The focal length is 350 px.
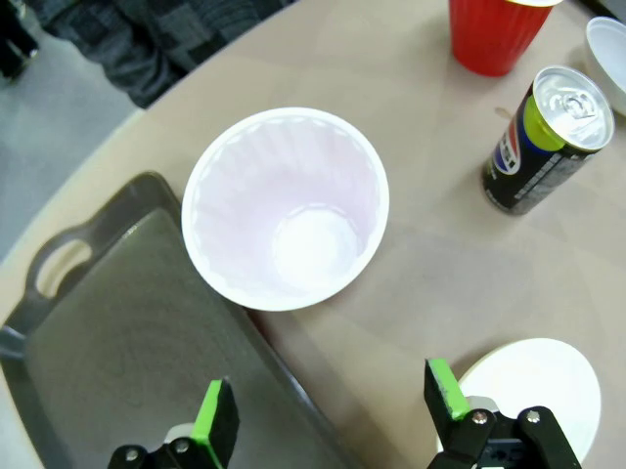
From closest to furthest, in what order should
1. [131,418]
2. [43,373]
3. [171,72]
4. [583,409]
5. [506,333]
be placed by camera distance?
[583,409] → [506,333] → [131,418] → [43,373] → [171,72]

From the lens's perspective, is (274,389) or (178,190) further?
(178,190)

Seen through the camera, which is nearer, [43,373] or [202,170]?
[202,170]

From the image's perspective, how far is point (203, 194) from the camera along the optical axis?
0.171m

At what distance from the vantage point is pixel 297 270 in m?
0.253

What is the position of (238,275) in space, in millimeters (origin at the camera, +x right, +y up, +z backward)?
(-38, -18, -178)

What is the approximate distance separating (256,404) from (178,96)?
28.7 cm

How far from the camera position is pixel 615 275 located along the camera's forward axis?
0.210 meters

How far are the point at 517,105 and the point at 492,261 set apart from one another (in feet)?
0.466

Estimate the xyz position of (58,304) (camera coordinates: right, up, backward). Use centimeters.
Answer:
(-25.1, -6.3, -28.3)

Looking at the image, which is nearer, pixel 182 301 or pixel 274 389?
pixel 274 389

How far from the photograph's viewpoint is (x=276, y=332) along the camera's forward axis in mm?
248

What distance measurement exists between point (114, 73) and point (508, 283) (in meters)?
0.482

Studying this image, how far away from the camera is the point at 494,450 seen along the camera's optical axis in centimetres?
8.0

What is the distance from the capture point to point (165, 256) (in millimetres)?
272

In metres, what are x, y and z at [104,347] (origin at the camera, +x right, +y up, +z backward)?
(-0.182, -0.094, -0.264)

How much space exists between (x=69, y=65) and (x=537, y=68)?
2174mm

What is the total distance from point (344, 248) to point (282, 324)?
7.0 centimetres

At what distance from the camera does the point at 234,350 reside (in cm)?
24.6

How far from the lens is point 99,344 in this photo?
265 mm

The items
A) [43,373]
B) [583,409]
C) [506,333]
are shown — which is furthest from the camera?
[43,373]

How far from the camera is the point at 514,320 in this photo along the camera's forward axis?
0.220m

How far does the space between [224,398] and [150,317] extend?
0.570 feet
